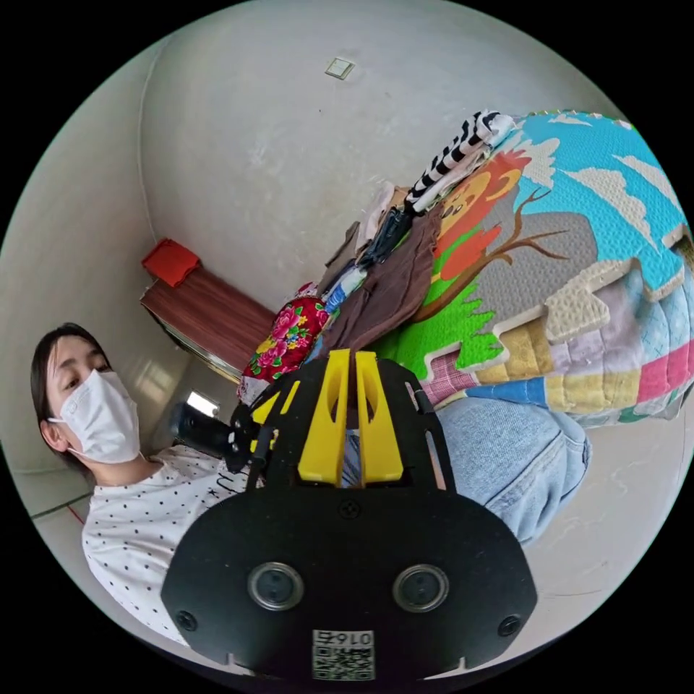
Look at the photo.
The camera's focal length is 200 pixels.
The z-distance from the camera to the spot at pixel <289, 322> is 6 feet.
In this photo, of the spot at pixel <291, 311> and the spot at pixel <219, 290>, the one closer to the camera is the spot at pixel <291, 311>.
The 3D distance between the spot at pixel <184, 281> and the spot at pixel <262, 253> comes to 4 feet.
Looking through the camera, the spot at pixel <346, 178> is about 4 feet away.
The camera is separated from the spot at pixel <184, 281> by 7 feet.
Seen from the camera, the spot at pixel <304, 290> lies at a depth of 6 feet.
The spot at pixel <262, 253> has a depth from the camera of 6 feet.
